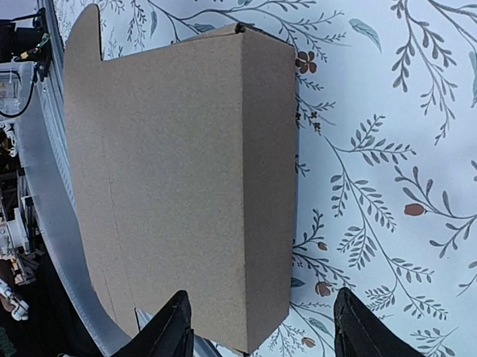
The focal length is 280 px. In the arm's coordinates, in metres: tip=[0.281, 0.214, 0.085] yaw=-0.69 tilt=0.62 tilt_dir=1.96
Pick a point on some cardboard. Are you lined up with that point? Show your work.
Cardboard: pixel (181, 131)
Going straight down, the gripper lands at: (330, 231)
Gap right in the image ≈ -0.052 m
Gap up in the image ≈ 0.062 m
Image right, in the arm's axes = (cos(yaw), sin(yaw)) = (cos(-0.69), sin(-0.69)) = (0.771, -0.637)
Image up, in the arm's axes = (-sin(yaw), cos(yaw)) = (0.637, 0.771)
Move = gap right * image right + gap up * image up = -0.052 * (0.771, -0.637) + 0.062 * (0.637, 0.771) = (-0.001, 0.081) m
Target = tip + move = (0.281, 0.214) + (-0.001, 0.081) = (0.280, 0.295) m
Distance to move = sqrt((-0.001)^2 + 0.081^2) = 0.081 m
Lined up (within 0.02 m)? 0.081 >= 0.02, so no
